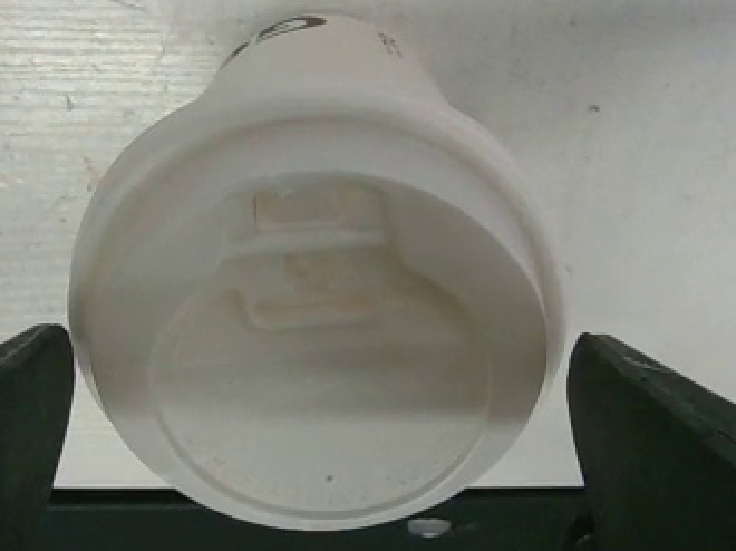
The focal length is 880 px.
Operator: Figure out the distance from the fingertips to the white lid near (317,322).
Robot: about 12 mm
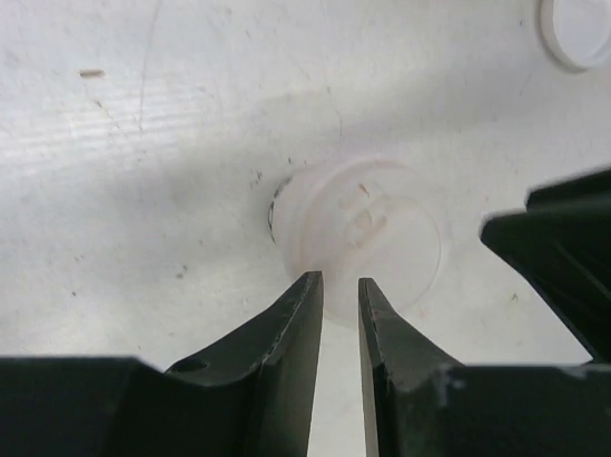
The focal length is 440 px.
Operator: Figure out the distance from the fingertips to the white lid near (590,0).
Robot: about 376 mm
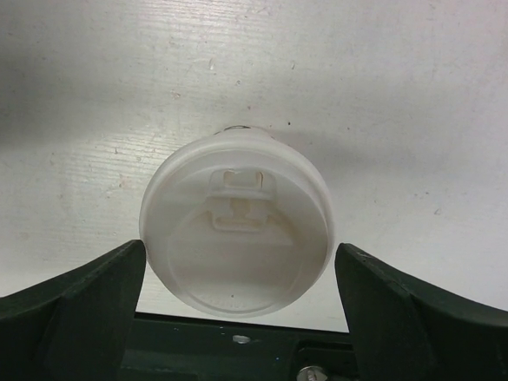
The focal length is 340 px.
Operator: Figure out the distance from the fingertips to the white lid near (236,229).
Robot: about 13 mm
